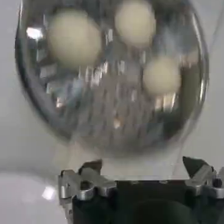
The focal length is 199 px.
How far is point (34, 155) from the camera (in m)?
0.393
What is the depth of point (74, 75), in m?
0.295
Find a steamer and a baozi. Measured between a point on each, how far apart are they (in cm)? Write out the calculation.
Steamer: pixel (115, 115), depth ≈ 33.0 cm
Baozi: pixel (74, 36), depth ≈ 25.2 cm
Offset across the image ≈ 11.1 cm
Depth offset = 33.0 − 25.2 = 7.8 cm
Distance = √(offset across the image² + depth offset²) = √(11.1² + 7.8²) = 13.6 cm
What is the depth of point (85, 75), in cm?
30.4
